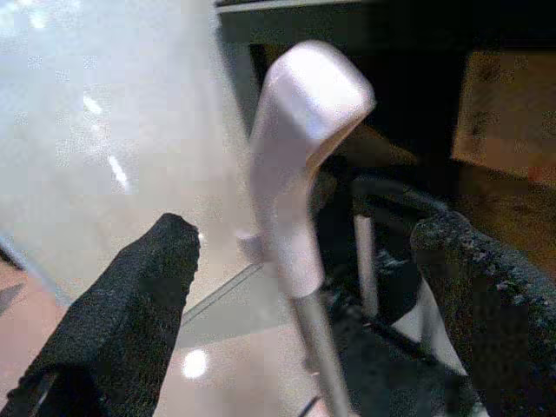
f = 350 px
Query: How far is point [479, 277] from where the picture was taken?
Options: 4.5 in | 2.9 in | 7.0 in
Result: 2.9 in
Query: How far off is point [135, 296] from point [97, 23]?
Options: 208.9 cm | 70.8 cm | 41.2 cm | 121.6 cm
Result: 70.8 cm
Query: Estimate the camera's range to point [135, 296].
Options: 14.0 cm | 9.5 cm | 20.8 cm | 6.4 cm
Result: 6.4 cm
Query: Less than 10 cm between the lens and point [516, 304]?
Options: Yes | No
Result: Yes
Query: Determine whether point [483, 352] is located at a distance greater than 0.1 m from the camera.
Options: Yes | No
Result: No
